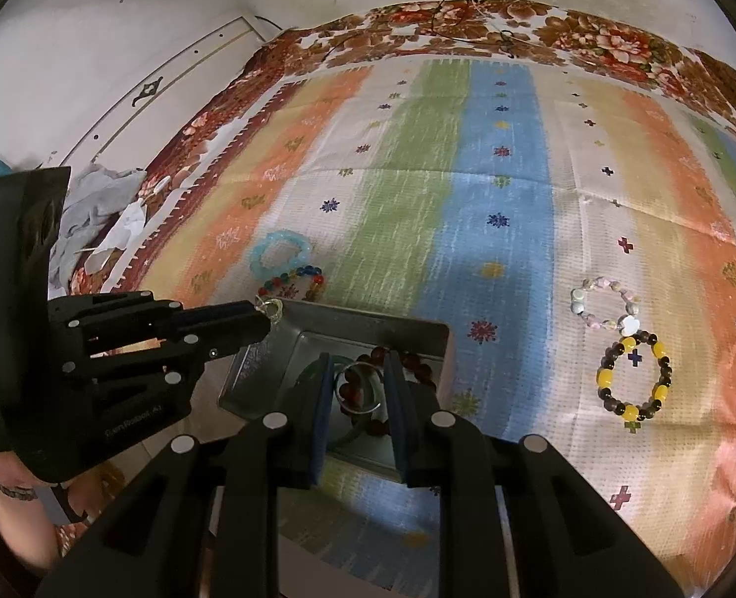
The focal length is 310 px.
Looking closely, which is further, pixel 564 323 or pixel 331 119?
pixel 331 119

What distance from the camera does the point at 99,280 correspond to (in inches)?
16.45

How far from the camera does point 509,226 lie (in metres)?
0.27

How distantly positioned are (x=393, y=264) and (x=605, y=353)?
214mm

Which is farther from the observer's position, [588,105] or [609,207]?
[588,105]

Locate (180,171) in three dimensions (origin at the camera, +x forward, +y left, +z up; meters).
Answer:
(0.557, 0.432, 0.291)

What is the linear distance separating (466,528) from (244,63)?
4.575 feet

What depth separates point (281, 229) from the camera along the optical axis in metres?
0.36

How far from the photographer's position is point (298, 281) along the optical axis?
0.31 meters

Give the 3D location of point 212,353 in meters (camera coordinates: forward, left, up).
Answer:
(0.133, 0.075, -0.027)

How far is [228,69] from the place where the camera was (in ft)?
2.74

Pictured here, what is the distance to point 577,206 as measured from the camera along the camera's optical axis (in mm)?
259

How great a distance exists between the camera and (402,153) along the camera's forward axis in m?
0.37

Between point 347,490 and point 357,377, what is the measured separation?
0.310ft

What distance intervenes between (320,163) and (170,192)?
37.1 centimetres

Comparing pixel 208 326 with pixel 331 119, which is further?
pixel 331 119

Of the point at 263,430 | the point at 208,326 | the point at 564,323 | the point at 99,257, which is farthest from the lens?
the point at 99,257

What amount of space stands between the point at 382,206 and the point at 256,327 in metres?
0.23

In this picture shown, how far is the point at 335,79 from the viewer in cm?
57.4

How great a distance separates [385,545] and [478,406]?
131 mm

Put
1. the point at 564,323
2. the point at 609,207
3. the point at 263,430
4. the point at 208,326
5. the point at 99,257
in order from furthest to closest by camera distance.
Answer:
the point at 99,257 → the point at 609,207 → the point at 564,323 → the point at 208,326 → the point at 263,430

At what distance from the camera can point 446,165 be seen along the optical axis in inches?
13.23

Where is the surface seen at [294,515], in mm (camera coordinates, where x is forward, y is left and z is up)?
(202, 59, -181)
